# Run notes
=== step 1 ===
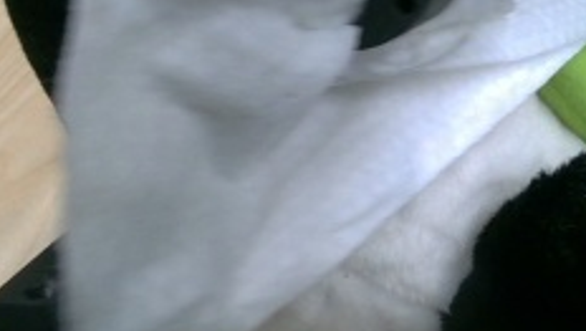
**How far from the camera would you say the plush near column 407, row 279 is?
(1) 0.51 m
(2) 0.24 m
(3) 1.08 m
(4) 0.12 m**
4

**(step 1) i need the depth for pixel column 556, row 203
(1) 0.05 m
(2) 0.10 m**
2

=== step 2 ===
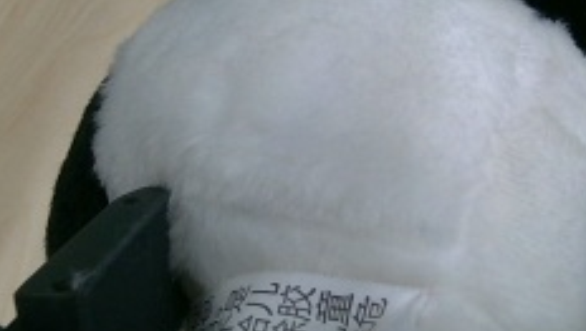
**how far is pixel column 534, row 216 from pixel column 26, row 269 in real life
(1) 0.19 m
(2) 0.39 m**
1

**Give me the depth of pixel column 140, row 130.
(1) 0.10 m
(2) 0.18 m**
1

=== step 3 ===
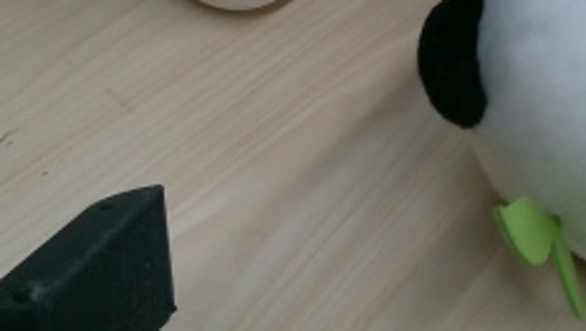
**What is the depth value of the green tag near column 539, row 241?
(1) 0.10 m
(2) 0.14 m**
2

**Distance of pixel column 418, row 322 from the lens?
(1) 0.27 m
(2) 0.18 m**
2

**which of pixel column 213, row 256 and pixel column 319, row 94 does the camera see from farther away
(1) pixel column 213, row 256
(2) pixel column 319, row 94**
2

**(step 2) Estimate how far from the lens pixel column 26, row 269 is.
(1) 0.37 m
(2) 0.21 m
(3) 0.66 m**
2

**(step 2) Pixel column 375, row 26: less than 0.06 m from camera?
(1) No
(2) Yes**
1

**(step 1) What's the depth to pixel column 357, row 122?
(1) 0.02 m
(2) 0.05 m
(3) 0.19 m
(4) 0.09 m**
4

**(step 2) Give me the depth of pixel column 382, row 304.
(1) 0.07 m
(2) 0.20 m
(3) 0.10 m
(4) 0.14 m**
1

